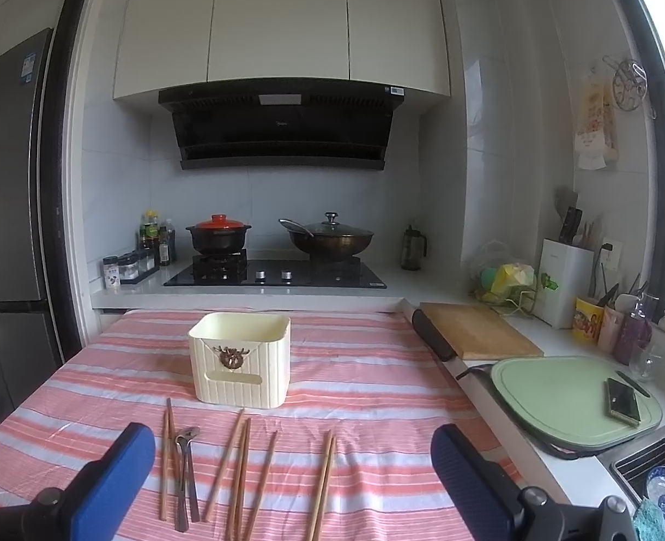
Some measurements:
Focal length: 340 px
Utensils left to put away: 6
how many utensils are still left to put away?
6 utensils
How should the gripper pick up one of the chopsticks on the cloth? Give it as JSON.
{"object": "chopstick", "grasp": "pinch near the middle, jaws closing across its width", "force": "light", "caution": "avoid catching neighbouring chopsticks or spoons"}
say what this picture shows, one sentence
A kitchen seen from between two gripper fingers, with chopsticks, spoons and a cream container on a striped cloth in front of a stove.
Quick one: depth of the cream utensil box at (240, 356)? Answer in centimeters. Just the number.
49.1
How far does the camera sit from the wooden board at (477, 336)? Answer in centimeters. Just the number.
68.6
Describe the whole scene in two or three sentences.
A table with a pink and white striped cloth holds loose chopsticks, metal spoons and a cream container. Behind it, a pot with a red lid and a lidded wok sit on a black cooktop under a dark range hood. The counter on the right has a wooden board, a green board with a phone on it, and various kitchen items.
